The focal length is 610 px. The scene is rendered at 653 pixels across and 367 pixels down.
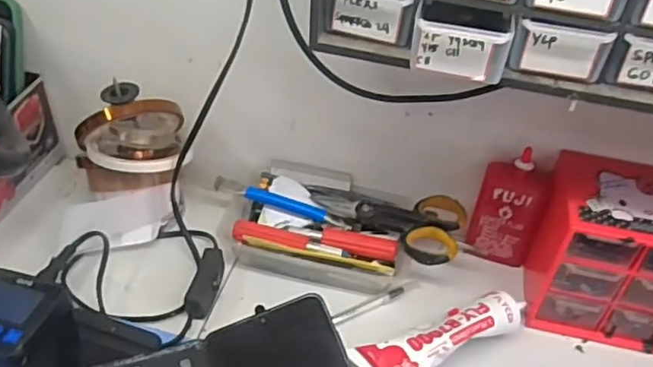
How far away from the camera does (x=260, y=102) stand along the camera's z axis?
55.4 cm

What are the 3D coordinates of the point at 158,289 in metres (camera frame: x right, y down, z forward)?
(-0.142, 0.091, 0.519)

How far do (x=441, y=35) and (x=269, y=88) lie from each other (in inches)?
9.60

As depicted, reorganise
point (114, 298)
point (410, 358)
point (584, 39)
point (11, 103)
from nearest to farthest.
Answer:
1. point (584, 39)
2. point (410, 358)
3. point (114, 298)
4. point (11, 103)

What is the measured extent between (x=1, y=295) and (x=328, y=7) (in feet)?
1.042

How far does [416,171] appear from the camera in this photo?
1.800ft

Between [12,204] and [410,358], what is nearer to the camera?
[410,358]

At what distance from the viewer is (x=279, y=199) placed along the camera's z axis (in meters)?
0.560

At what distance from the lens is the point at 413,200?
21.95 inches

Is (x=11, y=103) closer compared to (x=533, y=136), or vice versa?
(x=533, y=136)

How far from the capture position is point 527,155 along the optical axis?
0.497 metres

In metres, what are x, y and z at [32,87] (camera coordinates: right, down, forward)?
(-0.267, -0.087, 0.571)

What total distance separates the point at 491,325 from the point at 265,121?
269 millimetres

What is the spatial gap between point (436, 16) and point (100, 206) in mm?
326

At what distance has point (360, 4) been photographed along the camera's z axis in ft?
1.159

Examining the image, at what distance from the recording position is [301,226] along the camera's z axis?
547mm

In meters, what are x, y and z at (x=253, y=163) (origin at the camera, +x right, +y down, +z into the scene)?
(-0.069, -0.018, 0.581)

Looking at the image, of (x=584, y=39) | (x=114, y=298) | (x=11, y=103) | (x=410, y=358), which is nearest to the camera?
(x=584, y=39)

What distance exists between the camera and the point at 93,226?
53.2 cm

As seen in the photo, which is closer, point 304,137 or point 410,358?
point 410,358

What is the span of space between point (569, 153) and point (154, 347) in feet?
1.201

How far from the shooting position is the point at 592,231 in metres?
0.433

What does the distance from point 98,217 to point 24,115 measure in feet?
0.407
